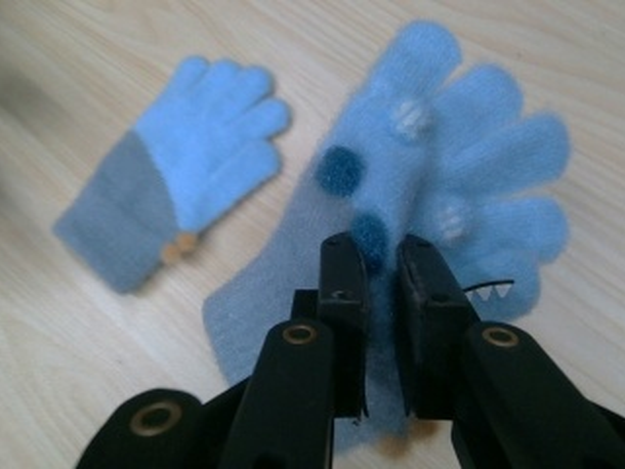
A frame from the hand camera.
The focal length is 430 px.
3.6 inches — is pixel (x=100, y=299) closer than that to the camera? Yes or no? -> No.
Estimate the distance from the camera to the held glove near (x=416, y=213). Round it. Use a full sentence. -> From the viewpoint of this photo, the held glove near (x=416, y=213) is 4 inches away.
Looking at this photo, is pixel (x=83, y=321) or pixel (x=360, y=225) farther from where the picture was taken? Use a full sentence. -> Checking pixel (x=83, y=321) against pixel (x=360, y=225), the farther from the camera turns out to be pixel (x=83, y=321).
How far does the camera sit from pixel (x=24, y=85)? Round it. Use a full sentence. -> Pixel (x=24, y=85) lies at roughly 10 inches from the camera.
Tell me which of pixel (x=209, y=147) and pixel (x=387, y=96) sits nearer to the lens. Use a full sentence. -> Between pixel (x=209, y=147) and pixel (x=387, y=96), the one closer to the camera is pixel (x=387, y=96).
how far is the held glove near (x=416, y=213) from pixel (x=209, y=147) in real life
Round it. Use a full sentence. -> The distance of pixel (x=209, y=147) from the held glove near (x=416, y=213) is about 6 inches.
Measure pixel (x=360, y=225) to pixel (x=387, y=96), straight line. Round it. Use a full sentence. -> Going straight from pixel (x=360, y=225) to pixel (x=387, y=96) covers 1 inch.
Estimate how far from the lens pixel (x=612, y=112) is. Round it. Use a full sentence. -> As far as I can tell, pixel (x=612, y=112) is 8 inches from the camera.
